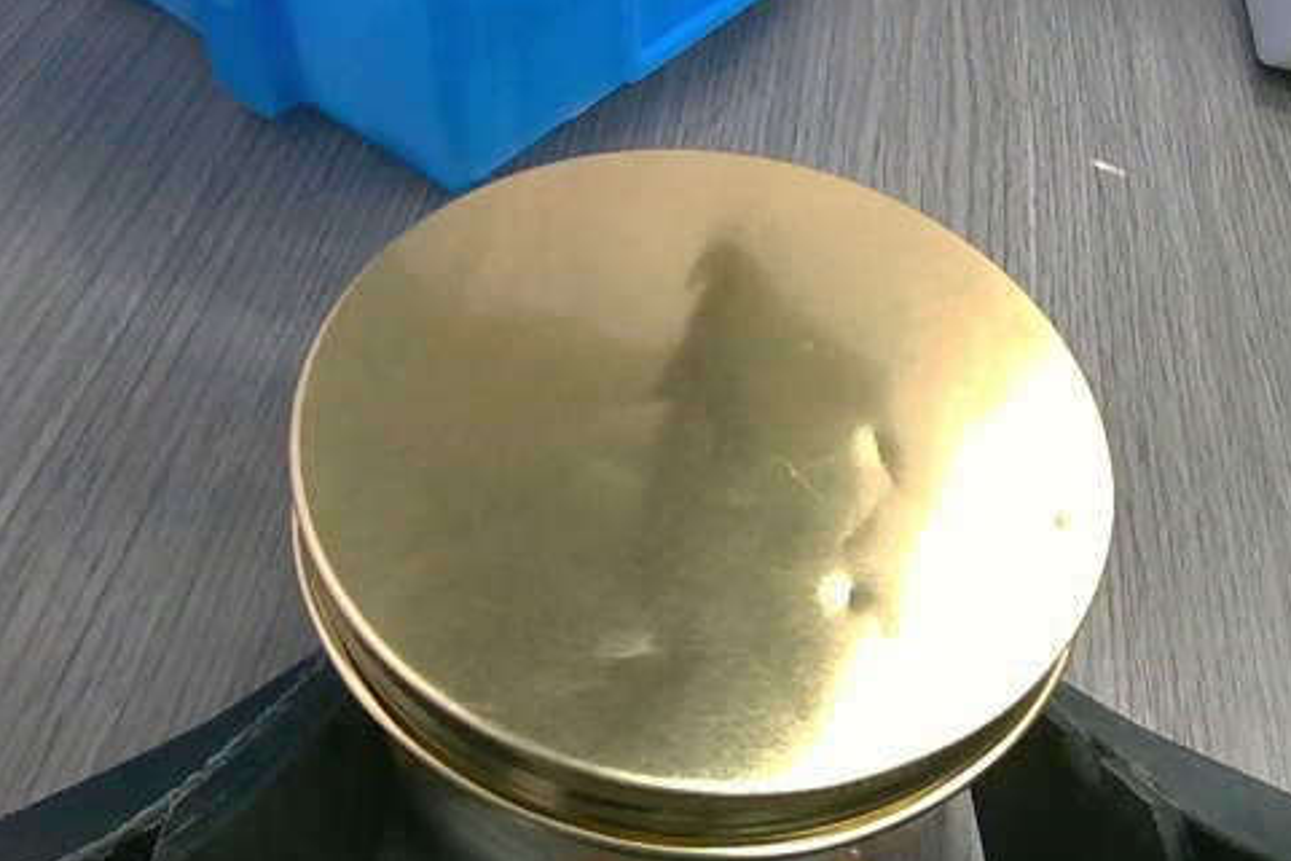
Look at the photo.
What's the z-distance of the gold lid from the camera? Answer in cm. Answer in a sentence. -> Along the camera's viewing axis, the gold lid is 9.9 centimetres out.
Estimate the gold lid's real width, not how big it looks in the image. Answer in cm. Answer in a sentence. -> Measured across, the gold lid comes to 7.7 centimetres.
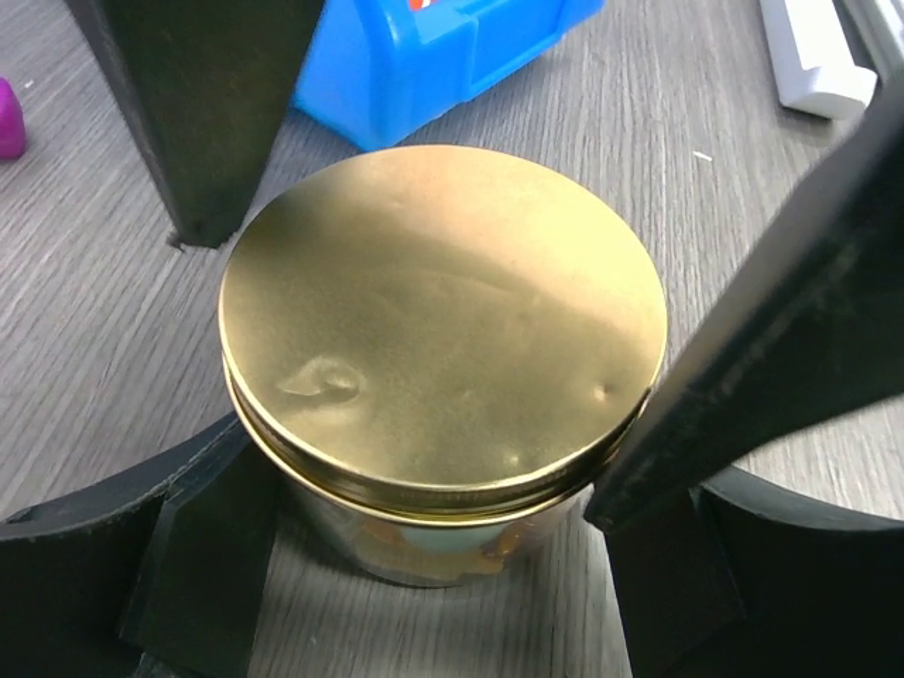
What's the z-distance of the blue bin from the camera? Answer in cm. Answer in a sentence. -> Along the camera's viewing axis, the blue bin is 16.4 centimetres out.
